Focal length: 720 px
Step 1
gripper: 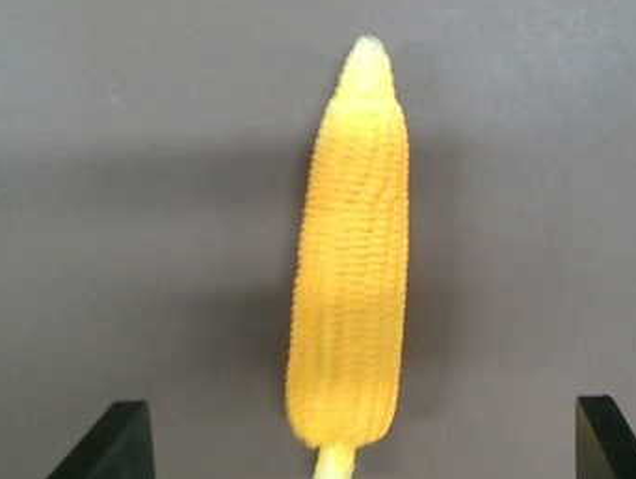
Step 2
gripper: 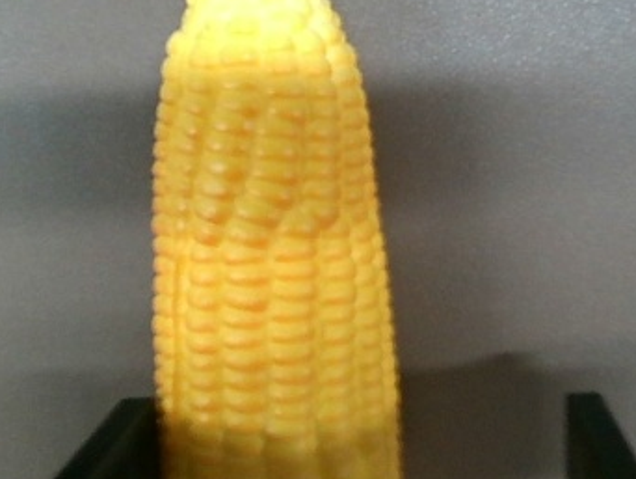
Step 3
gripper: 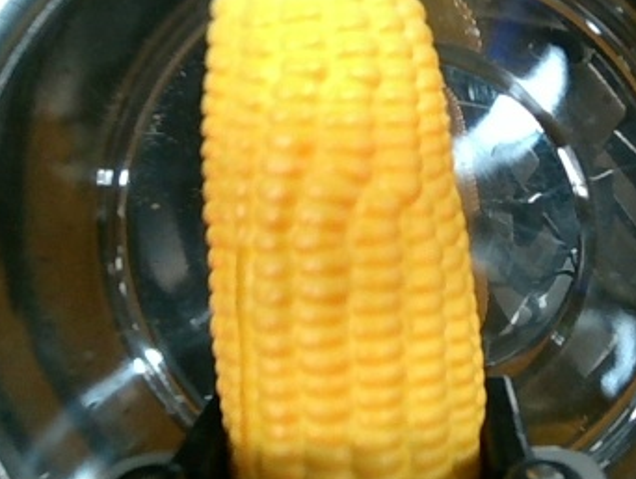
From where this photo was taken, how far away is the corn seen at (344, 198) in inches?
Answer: 4.9
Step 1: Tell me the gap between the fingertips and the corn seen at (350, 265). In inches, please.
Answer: 5.5
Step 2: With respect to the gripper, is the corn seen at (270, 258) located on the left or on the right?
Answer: left
